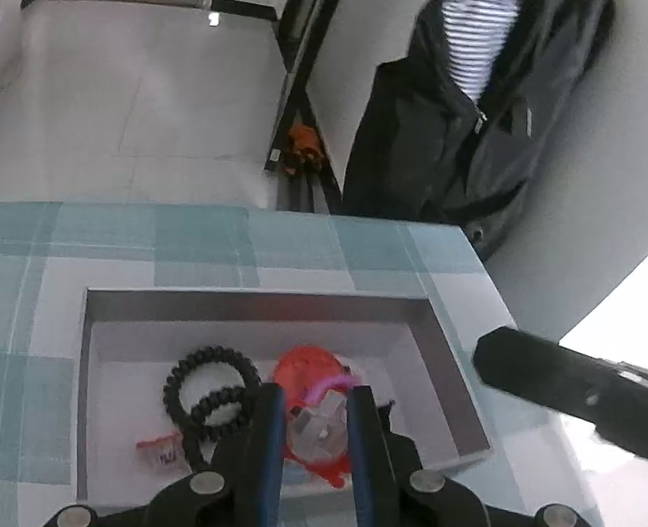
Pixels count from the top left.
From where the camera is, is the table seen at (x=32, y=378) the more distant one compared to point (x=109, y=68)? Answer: no
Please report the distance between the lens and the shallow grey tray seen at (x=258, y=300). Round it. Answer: From where the picture was taken, the shallow grey tray seen at (x=258, y=300) is about 21 centimeters away.
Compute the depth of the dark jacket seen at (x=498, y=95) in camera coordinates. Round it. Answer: The range from the camera to the dark jacket seen at (x=498, y=95) is 39 centimeters.
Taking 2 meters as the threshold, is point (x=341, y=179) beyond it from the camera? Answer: no
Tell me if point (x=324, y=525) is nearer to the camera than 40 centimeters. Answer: yes
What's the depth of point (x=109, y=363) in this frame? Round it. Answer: From where the picture was taken, point (x=109, y=363) is about 21 centimeters away.
